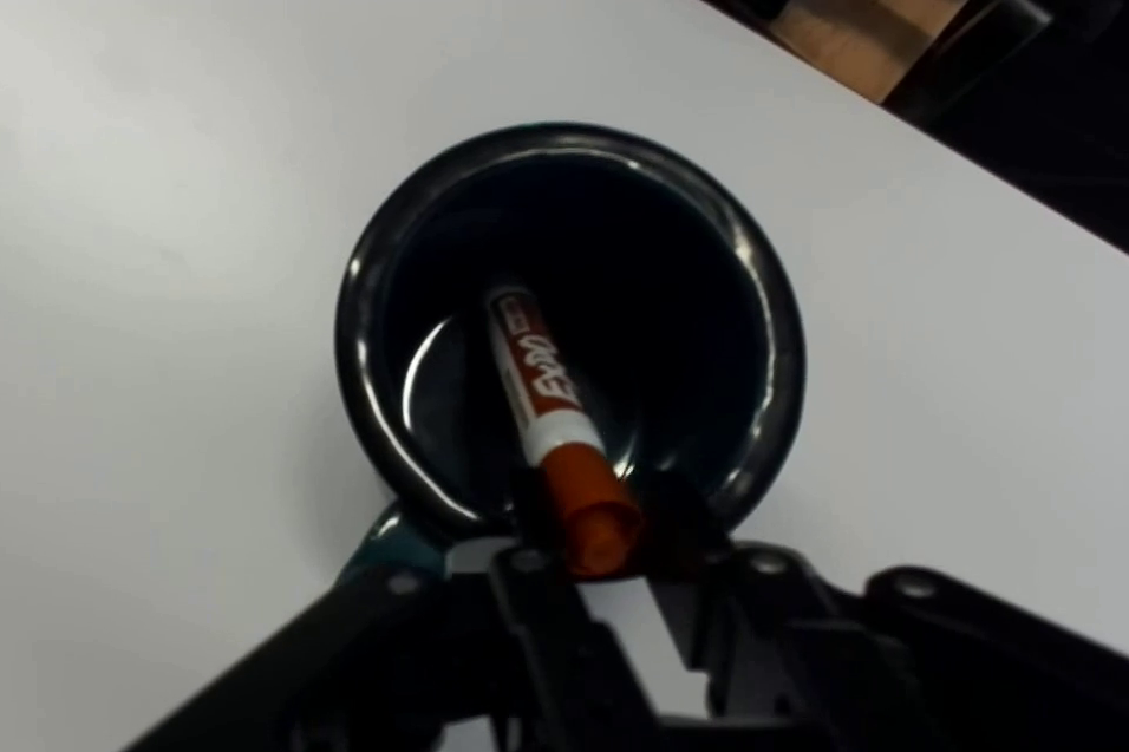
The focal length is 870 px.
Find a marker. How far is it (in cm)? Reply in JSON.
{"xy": [599, 511], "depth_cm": 16.7}
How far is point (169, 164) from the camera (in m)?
0.284
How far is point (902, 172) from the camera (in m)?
0.301
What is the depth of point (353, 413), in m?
0.185
